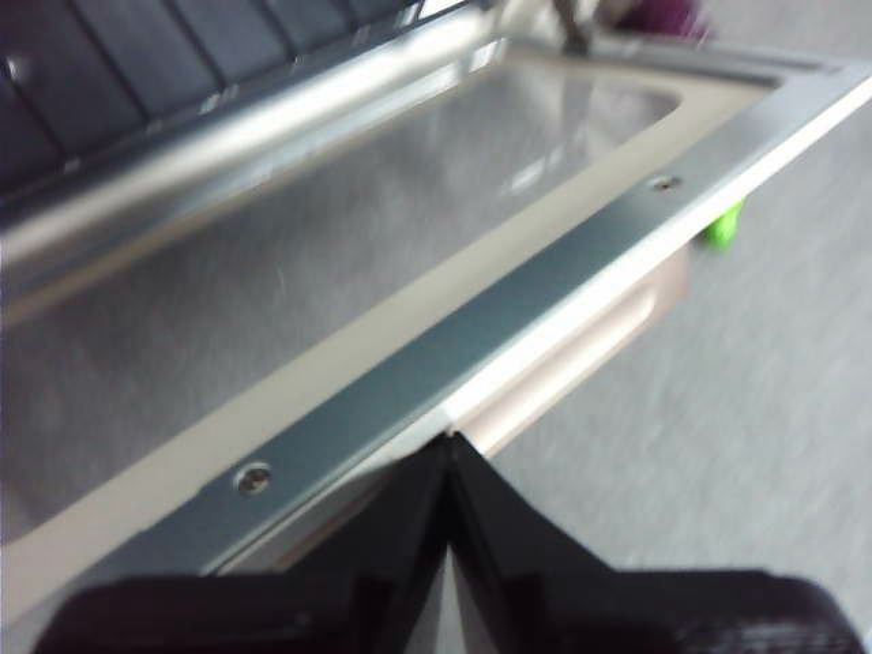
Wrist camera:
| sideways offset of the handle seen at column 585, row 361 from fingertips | right: 4cm |
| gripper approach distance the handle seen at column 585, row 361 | 5cm |
